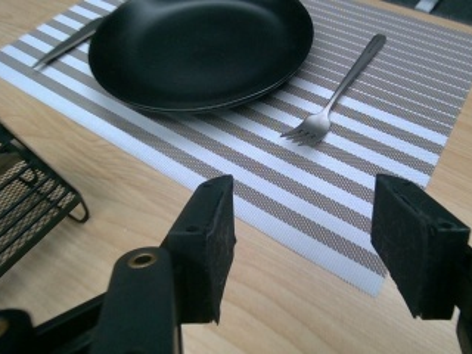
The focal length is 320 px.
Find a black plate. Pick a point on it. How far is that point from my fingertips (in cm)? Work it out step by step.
Where the fingertips would meet: at (303, 195), depth ≈ 11.2 cm
Black plate: at (188, 55), depth ≈ 31.7 cm
Ahead = object depth − fingertip depth = 31.7 − 11.2 = 20.5 cm
Right of the fingertips ≈ -9.8 cm
Down from the fingertips ≈ -12.7 cm
Distance = √(ahead² + right² + down²) = √(20.5² + (-9.8)² + (-12.7)²) = 26.0 cm
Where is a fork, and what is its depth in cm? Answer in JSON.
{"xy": [307, 134], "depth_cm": 26.8}
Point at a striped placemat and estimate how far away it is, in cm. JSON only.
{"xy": [303, 186], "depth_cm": 24.2}
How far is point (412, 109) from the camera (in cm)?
28.1
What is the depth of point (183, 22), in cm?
34.5
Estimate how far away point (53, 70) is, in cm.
32.4
